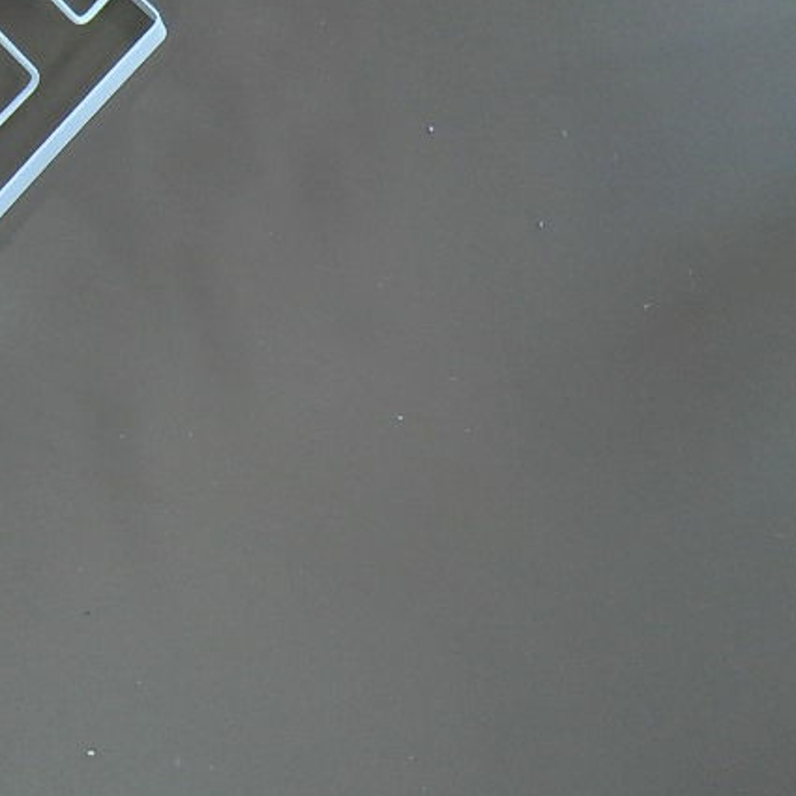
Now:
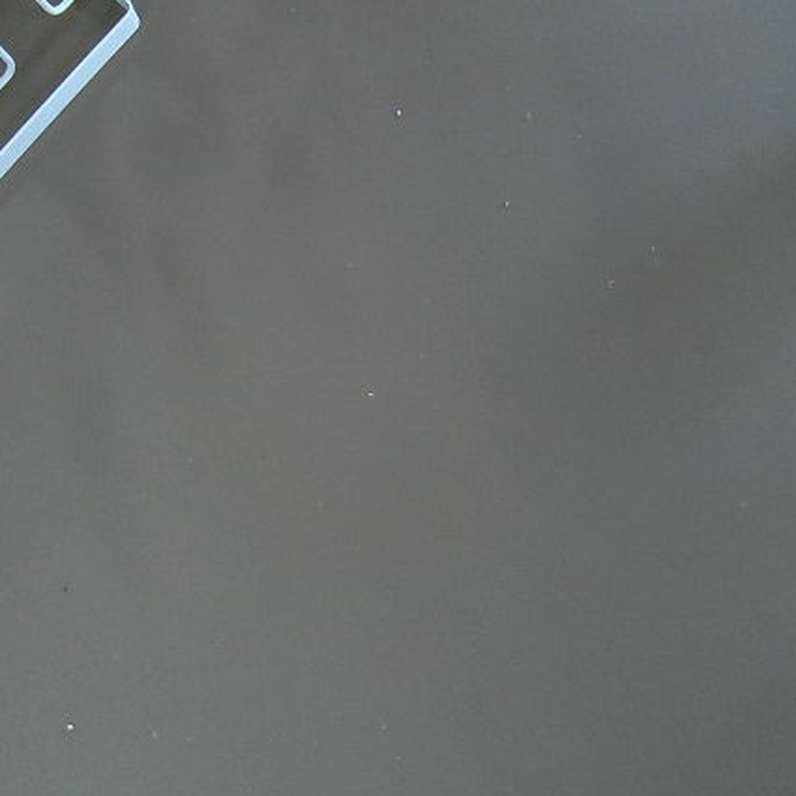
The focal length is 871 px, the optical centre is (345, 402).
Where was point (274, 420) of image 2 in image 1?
[301, 443]
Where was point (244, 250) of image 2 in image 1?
[271, 268]
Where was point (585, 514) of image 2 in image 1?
[617, 542]
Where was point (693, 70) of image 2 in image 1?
[733, 88]
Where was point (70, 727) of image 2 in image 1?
[90, 753]
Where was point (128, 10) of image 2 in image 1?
[155, 20]
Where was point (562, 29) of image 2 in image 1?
[599, 44]
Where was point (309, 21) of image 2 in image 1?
[340, 34]
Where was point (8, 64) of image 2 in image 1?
[32, 75]
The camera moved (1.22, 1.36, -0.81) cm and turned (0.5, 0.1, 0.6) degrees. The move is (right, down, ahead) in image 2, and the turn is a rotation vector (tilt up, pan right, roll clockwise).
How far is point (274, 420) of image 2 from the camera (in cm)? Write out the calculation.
In image 1: (301, 443)
Lens distortion: small
Without the rotation = (301, 443) rotated by (-0.5, -0.1, -0.6) degrees = (300, 451)
Shift in y = 451 - 420 = 31 px
Pixels from centre = 451 - 402 = 49 px
Depth = (focal length · move down - pixels from centre · move ahead) / shift = (871 · 1.36 - 49 · (-0.81)) / 31 = (1184.56 - (-39.69)) / 31 = 1224.25 / 31 = 39.5 cm
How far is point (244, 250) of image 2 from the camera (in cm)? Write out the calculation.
In image 1: (271, 268)
Lens distortion: small
Without the rotation = (271, 268) rotated by (-0.5, -0.1, -0.6) degrees = (268, 277)
Shift in y = 277 - 250 = 27 px
Pixels from centre = 277 - 402 = -125 px
Depth = (focal length · move down - pixels from centre · move ahead) / shift = (871 · 1.36 - (-125) · (-0.81)) / 27 = (1184.56 - 101.25) / 27 = 1083.31 / 27 = 40.1 cm
